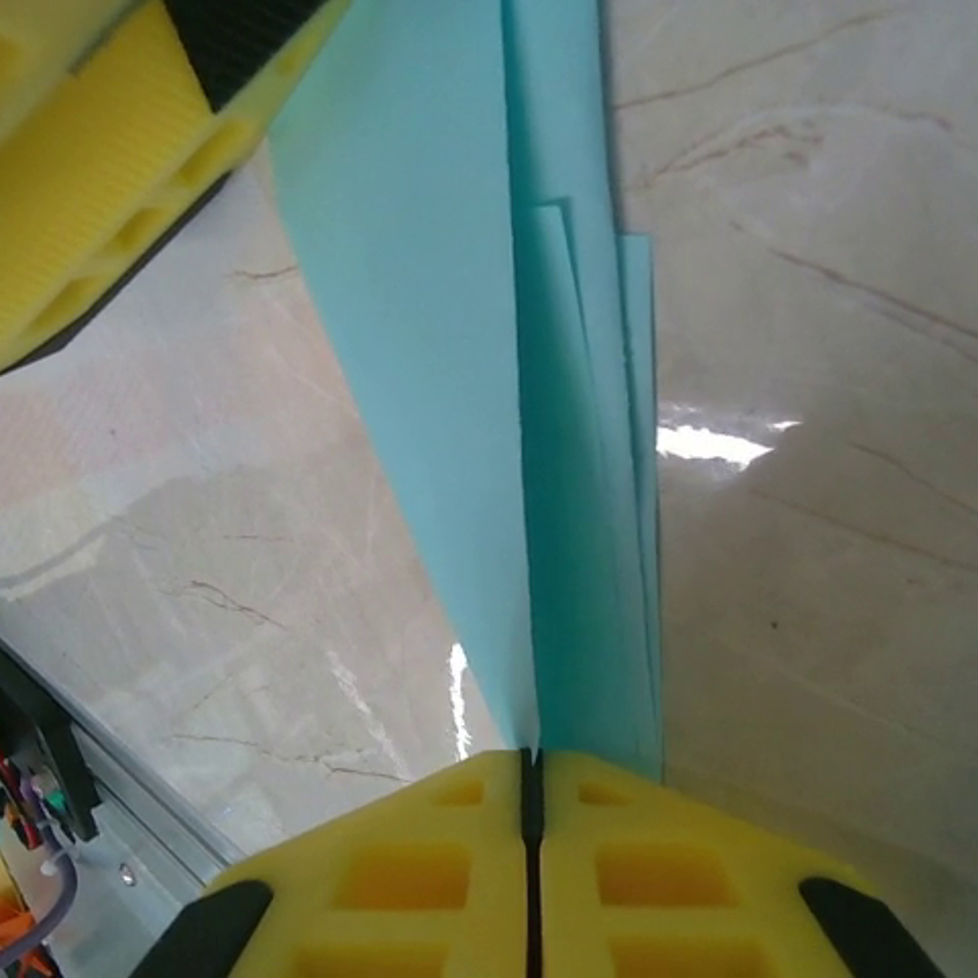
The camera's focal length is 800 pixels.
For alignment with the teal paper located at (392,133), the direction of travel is left.
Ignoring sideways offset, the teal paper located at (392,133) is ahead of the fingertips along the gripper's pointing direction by 2 centimeters.
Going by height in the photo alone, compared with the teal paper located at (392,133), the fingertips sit lower.
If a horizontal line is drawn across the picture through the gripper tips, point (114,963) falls below it.
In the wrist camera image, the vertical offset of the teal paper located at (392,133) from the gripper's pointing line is 7 centimeters up.
